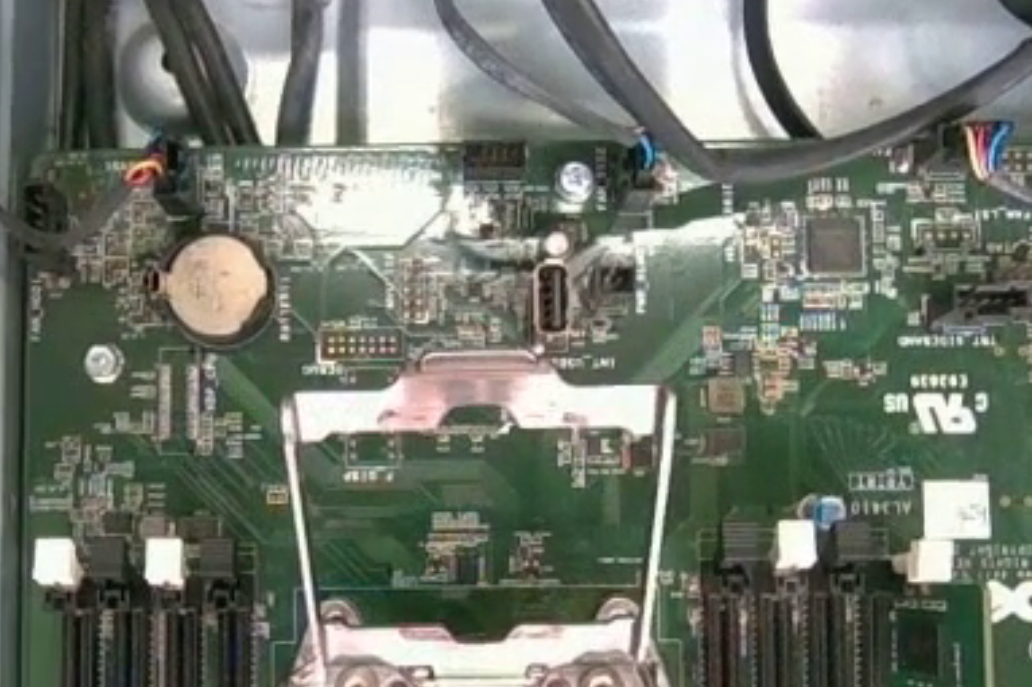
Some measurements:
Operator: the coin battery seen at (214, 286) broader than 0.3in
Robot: Yes
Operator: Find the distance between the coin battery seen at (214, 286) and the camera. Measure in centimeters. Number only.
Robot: 20.8
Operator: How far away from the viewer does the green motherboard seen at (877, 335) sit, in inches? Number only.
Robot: 8.3
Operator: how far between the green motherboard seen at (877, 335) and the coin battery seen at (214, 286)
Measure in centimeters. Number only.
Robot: 13.1
